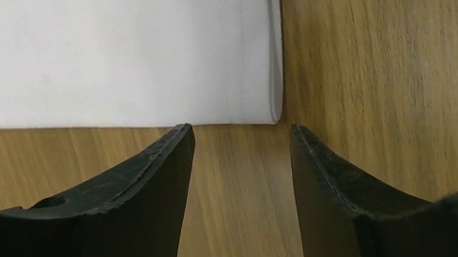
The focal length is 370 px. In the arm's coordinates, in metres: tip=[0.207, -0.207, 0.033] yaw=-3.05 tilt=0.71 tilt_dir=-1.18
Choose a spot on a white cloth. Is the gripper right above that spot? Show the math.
White cloth: pixel (115, 4)
Where the gripper would land: (252, 119)
Offset right in the image ≈ -0.064 m
Offset up in the image ≈ 0.052 m
Image right, in the arm's axes = (cos(yaw), sin(yaw)) = (cos(-3.05), sin(-3.05)) = (-0.996, -0.091)
Image up, in the arm's axes = (-sin(yaw), cos(yaw)) = (0.091, -0.996)
Move = offset right · image right + offset up · image up = -0.064 · (-0.996, -0.091) + 0.052 · (0.091, -0.996) = (0.068, -0.046) m
Target = tip + move = (0.207, -0.207) + (0.068, -0.046) = (0.275, -0.253) m
Distance to move = √(0.068² + (-0.046)²) = 0.082 m
Lined up (within 0.02 m)? 0.082 ≥ 0.02, so no
